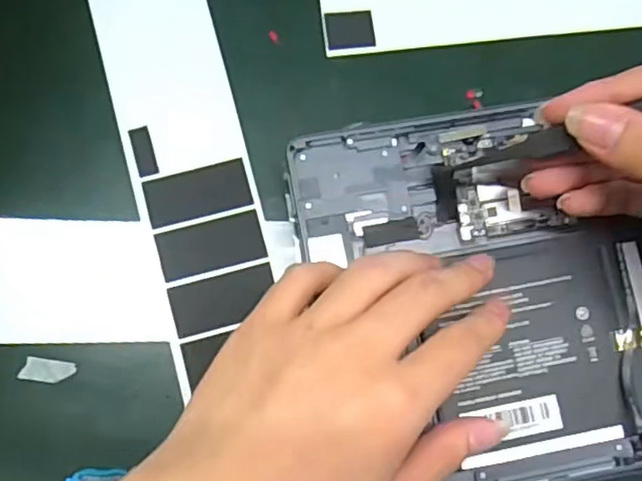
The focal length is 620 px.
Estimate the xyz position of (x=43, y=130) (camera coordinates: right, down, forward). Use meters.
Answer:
(-0.132, -0.052, 0.300)

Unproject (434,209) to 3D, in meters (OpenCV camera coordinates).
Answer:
(0.051, -0.013, 0.277)

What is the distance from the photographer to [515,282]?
0.898 ft

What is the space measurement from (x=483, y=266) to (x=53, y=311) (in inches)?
9.23

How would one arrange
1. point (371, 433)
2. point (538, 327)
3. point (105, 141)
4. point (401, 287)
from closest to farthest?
1. point (371, 433)
2. point (401, 287)
3. point (538, 327)
4. point (105, 141)

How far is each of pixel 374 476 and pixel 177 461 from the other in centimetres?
6.6

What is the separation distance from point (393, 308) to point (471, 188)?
0.084 m

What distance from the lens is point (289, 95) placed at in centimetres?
31.4

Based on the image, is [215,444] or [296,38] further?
[296,38]

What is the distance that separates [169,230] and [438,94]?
5.95 inches

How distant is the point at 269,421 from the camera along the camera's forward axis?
0.196 metres

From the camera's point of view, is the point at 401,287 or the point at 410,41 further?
the point at 410,41

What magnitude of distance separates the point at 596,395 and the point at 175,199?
212 mm

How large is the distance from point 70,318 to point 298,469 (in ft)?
0.681

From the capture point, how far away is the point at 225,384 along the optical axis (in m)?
0.214

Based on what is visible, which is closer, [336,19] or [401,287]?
[401,287]

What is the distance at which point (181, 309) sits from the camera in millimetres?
288

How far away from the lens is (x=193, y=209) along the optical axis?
0.300 m

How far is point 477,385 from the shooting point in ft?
0.853

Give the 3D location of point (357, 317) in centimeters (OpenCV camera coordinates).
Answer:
(1.3, 2.8, 21.9)

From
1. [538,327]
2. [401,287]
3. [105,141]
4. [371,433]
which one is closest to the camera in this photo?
[371,433]

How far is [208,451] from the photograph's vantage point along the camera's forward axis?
0.198 meters

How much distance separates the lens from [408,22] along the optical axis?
0.323m
